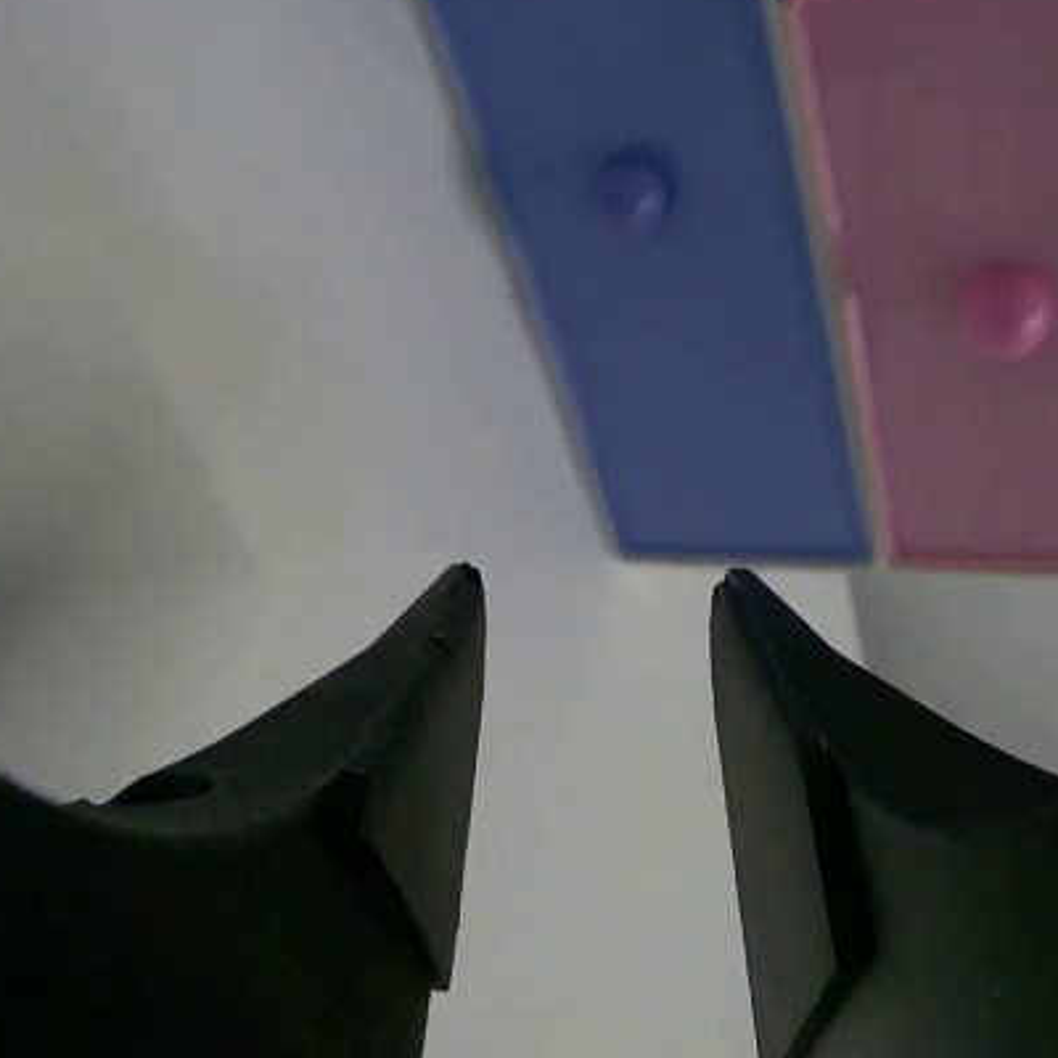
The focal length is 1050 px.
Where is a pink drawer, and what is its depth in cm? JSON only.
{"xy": [1011, 101], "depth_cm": 20.3}
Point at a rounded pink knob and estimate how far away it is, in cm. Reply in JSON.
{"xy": [1006, 300], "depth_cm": 22.2}
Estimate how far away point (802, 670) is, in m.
0.103
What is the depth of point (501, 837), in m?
0.254
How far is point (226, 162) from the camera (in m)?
0.181
